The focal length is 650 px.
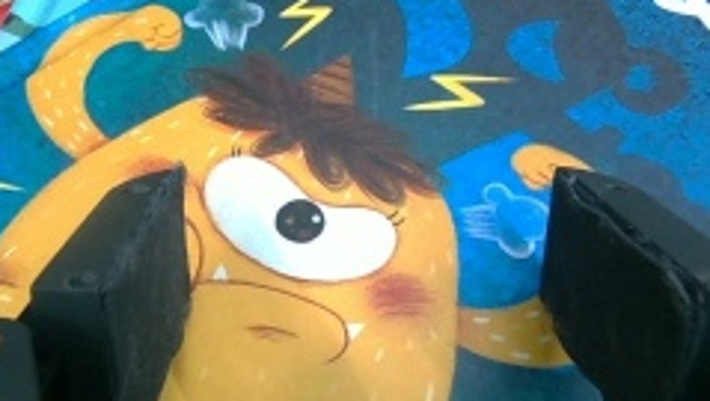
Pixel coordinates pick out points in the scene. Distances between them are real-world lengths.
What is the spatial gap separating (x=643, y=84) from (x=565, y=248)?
60 mm

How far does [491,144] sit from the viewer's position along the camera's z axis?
0.123m

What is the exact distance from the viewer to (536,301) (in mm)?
109

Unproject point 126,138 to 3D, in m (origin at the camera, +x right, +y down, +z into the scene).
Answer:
(-0.044, -0.012, 0.120)

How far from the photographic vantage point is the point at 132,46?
0.431 feet

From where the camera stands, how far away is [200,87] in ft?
0.415

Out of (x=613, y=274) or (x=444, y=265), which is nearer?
(x=613, y=274)

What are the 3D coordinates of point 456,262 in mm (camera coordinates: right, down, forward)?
(17, 10, 111)

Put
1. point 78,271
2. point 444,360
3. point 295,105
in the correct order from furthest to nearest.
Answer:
point 295,105
point 444,360
point 78,271

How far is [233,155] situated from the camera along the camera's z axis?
119 millimetres

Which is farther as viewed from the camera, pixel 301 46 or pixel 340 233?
pixel 301 46

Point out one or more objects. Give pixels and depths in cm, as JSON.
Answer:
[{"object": "cover", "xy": [577, 13], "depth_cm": 14.0}]

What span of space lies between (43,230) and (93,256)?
0.049 meters

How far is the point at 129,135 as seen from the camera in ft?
0.395

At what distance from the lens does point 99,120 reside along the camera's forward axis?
12.2 centimetres

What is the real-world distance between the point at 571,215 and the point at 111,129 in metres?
0.084

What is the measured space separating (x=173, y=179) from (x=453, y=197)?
0.167 ft

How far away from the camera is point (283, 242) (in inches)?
4.38
